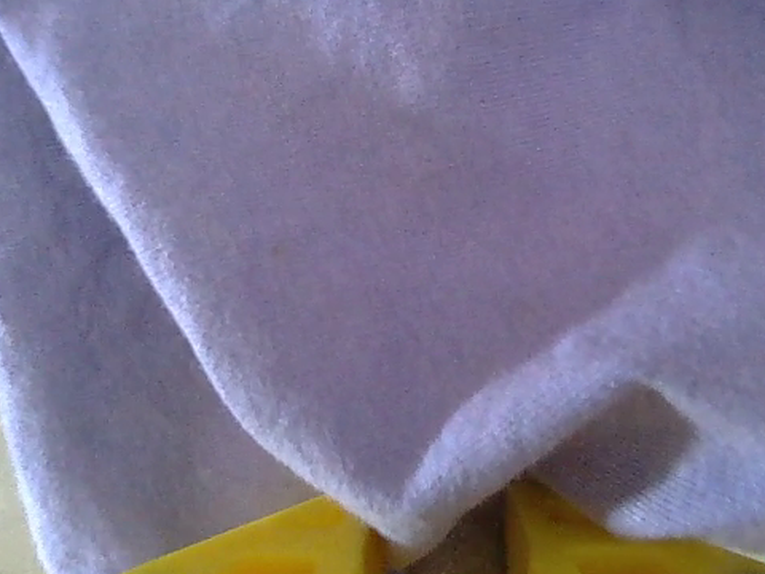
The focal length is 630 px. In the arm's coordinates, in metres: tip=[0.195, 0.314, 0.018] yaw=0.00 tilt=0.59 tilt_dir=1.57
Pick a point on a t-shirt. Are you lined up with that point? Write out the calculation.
T-shirt: pixel (410, 182)
Spot straight below the gripper: (444, 517)
Offset right in the picture ≈ -0.004 m
Offset up in the picture ≈ 0.049 m
Picture right, in the arm's axes = (cos(yaw), sin(yaw)) = (cos(0.00), sin(0.00)) = (1.000, 0.000)
Picture up, in the arm's axes = (-sin(yaw), cos(yaw)) = (0.000, 1.000)
Move = offset right × picture right + offset up × picture up = -0.004 × (1.000, 0.000) + 0.049 × (0.000, 1.000) = (-0.004, 0.049) m
New position = tip + move = (0.195, 0.314) + (-0.004, 0.049) = (0.191, 0.363) m
Length of the move = √((-0.004)² + 0.049²) = 0.049 m
Lined up (within 0.02 m)? 0.049 ≥ 0.02, so no
